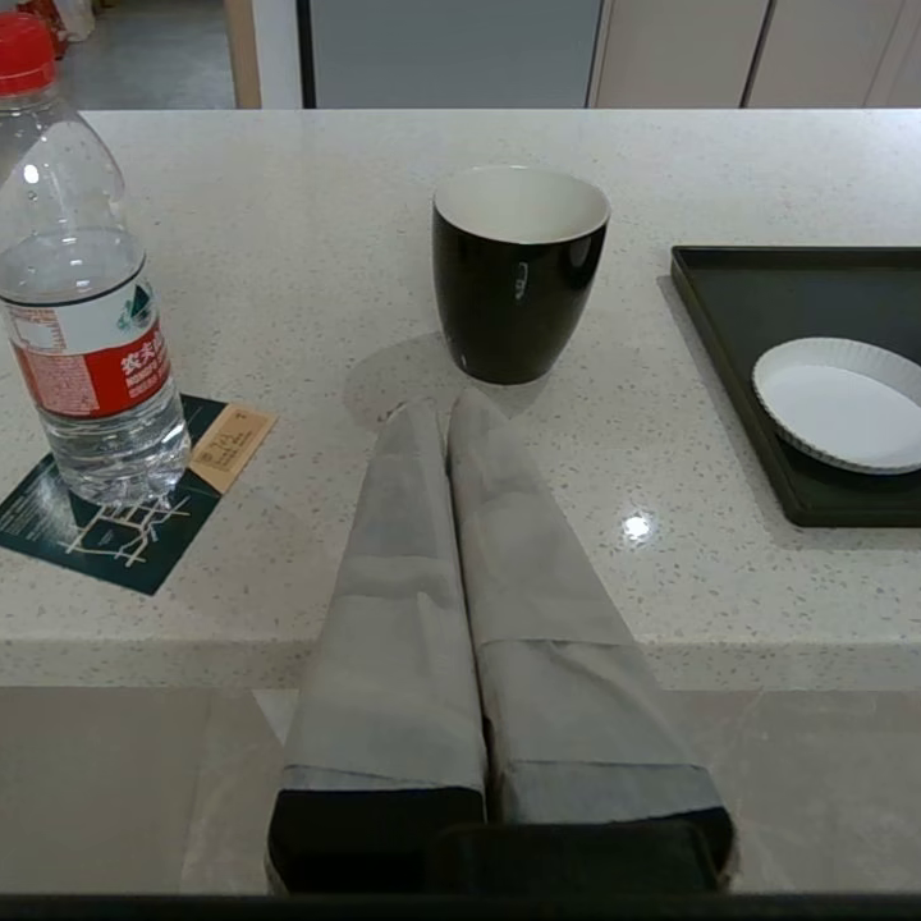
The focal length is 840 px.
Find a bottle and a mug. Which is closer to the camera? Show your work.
Bottle: at (55, 244), depth ~ 31.1 cm
Mug: at (522, 219), depth ~ 47.9 cm
Depths: 31.1 < 47.9
Closer to the camera: bottle
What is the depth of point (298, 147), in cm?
74.8
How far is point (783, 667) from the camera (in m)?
0.36
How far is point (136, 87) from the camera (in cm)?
359.4
